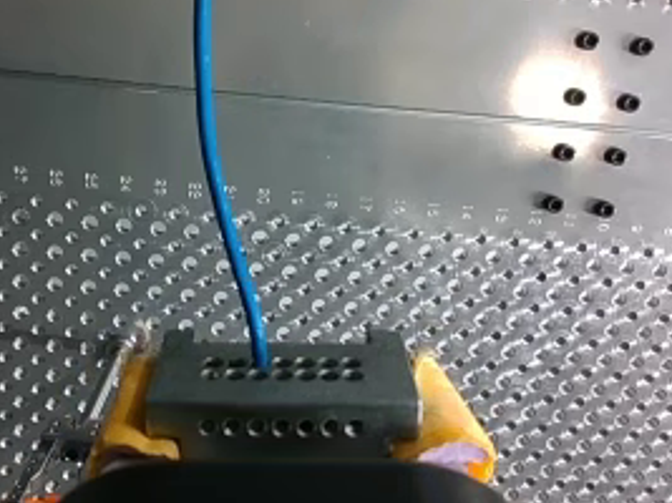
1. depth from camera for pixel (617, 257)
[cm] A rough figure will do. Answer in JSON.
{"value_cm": 47}
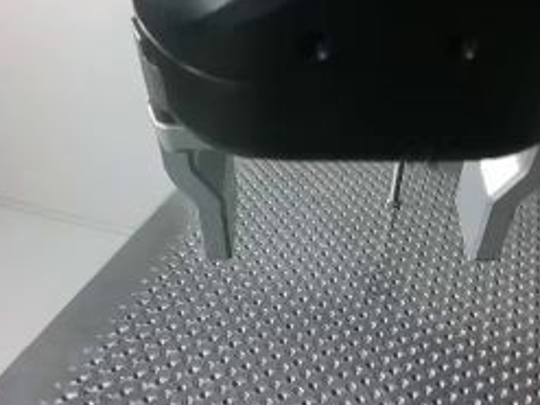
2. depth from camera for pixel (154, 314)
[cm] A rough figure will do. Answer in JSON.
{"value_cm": 62}
